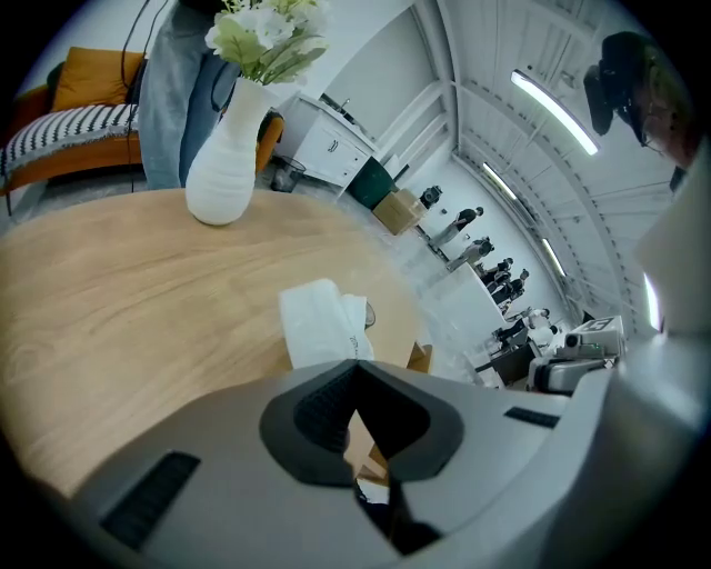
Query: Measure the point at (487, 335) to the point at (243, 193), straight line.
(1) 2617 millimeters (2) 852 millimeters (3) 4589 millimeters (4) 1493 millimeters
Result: (1) 2617 millimeters
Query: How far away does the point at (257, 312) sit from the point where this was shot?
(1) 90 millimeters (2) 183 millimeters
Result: (2) 183 millimeters
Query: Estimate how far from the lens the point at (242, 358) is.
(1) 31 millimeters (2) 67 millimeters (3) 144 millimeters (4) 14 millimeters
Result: (3) 144 millimeters
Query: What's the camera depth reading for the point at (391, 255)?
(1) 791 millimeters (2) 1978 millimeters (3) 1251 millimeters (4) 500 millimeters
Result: (2) 1978 millimeters
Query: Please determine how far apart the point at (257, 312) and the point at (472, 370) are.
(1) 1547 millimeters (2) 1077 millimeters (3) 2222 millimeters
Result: (3) 2222 millimeters
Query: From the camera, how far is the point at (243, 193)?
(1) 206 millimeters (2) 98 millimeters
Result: (1) 206 millimeters
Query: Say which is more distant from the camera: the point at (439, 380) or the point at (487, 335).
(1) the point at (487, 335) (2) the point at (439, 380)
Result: (1) the point at (487, 335)
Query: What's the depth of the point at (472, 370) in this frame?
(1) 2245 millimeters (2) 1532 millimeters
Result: (2) 1532 millimeters
